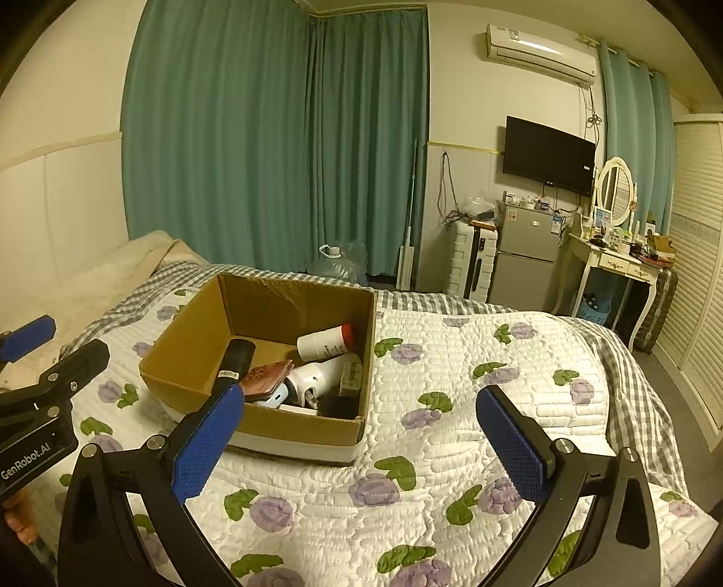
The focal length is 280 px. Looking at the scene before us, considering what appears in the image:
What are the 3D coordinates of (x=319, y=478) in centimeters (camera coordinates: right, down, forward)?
(-4.3, 18.2, 24.5)

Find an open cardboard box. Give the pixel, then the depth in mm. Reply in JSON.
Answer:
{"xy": [181, 348], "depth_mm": 271}

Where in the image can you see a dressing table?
(619, 267)

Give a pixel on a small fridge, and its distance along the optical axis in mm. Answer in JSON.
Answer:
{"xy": [527, 258], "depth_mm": 1503}

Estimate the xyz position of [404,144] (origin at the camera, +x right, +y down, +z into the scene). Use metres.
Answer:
(0.328, -1.201, 1.847)

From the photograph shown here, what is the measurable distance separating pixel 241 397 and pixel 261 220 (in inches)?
67.90

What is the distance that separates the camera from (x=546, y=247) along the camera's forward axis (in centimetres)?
144.1

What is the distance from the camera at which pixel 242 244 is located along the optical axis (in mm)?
1504

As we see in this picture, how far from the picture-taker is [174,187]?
0.977 meters

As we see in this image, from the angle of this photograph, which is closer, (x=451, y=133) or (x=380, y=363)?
(x=380, y=363)

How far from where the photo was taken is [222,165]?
1.192m

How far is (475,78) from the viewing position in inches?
55.58

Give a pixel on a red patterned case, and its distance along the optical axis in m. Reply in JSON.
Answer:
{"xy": [265, 375], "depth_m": 0.306}

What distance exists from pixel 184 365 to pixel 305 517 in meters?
0.216

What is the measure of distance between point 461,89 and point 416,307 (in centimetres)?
196.5

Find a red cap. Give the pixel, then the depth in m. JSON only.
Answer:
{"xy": [347, 338], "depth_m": 0.349}

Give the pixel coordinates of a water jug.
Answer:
[337, 267]

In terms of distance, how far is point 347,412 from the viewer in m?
0.278

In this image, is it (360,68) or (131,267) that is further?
(360,68)

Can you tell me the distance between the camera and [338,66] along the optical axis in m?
1.661

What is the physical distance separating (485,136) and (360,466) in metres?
2.108

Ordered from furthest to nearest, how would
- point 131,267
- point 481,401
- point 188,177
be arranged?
point 188,177 > point 131,267 > point 481,401

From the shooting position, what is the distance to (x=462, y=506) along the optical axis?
18.7 centimetres
